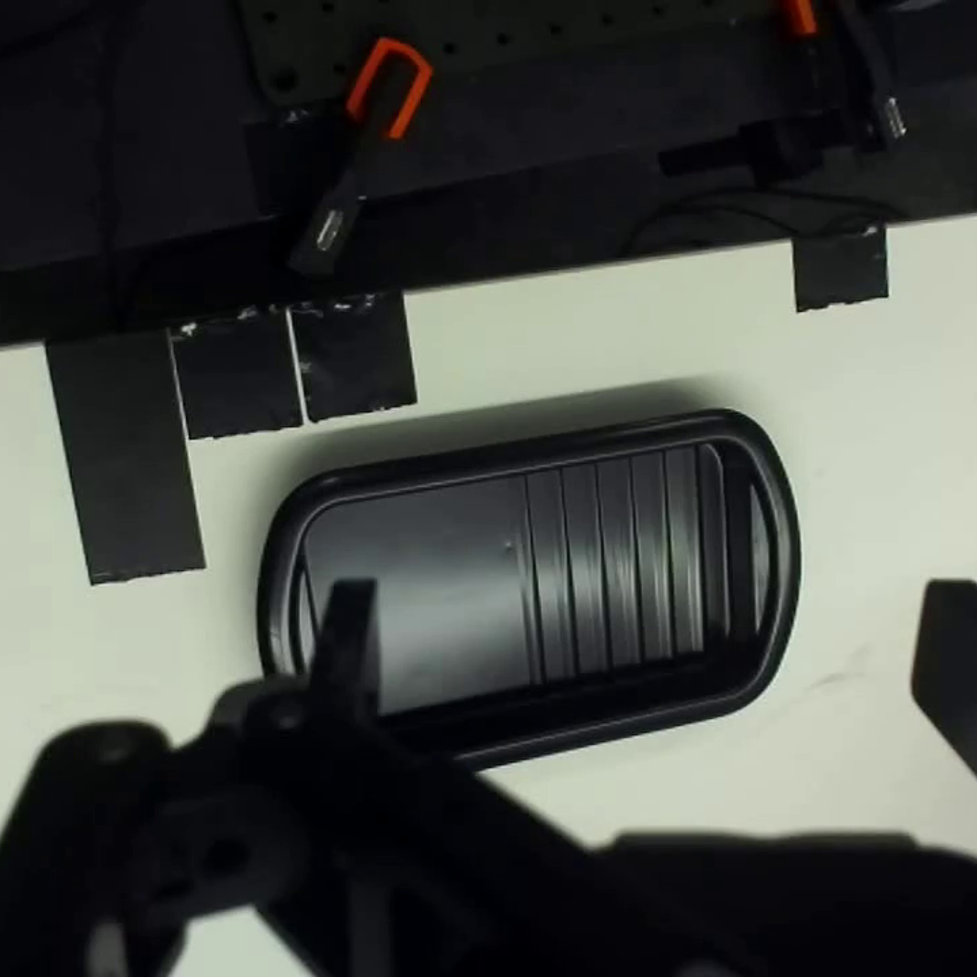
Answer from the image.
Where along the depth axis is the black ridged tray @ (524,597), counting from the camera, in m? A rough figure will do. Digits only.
0.48
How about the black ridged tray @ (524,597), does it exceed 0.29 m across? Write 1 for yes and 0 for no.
0
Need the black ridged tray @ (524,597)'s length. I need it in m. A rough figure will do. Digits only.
0.26
